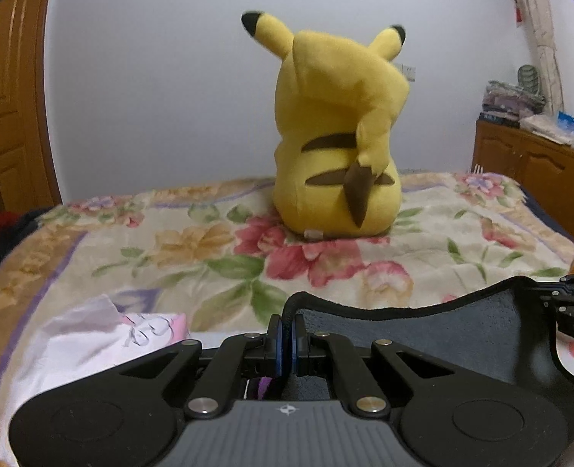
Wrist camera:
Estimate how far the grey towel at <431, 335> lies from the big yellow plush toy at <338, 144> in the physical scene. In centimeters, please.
about 31.7 cm
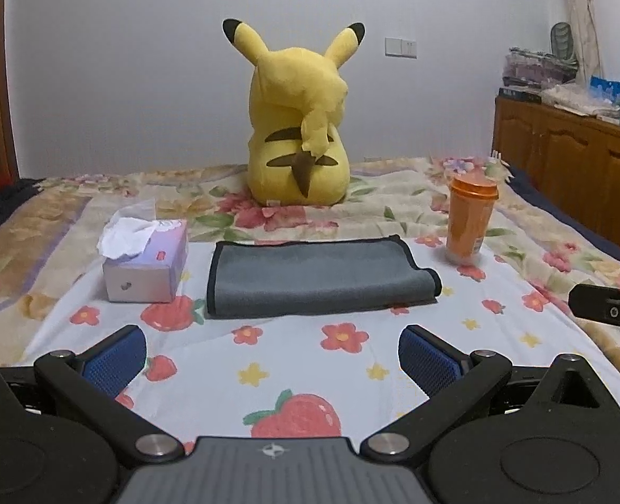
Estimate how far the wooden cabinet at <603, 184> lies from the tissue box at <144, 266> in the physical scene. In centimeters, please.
about 157.2 cm
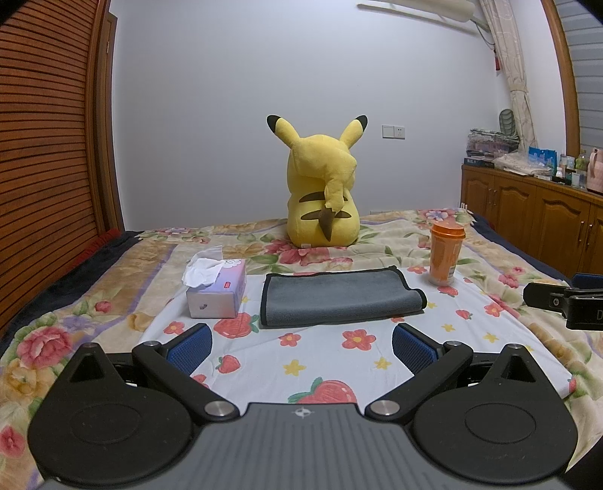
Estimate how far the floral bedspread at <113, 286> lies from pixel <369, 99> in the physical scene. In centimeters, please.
about 177.0 cm
